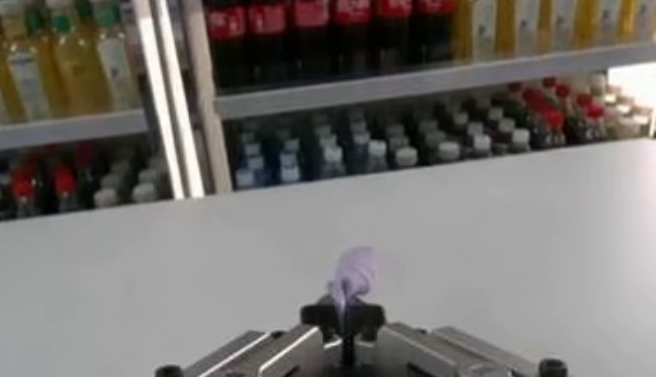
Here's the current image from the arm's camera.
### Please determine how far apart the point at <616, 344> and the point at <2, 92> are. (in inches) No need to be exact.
roughly 38 inches

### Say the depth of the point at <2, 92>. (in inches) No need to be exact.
roughly 38 inches

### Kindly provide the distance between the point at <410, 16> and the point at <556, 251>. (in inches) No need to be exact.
roughly 28 inches

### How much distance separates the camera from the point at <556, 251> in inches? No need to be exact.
roughly 15 inches

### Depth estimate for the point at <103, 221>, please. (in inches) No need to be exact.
roughly 18 inches

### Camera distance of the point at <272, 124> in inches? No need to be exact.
roughly 48 inches

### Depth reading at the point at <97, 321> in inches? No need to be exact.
roughly 14 inches

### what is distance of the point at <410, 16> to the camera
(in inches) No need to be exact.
roughly 39 inches

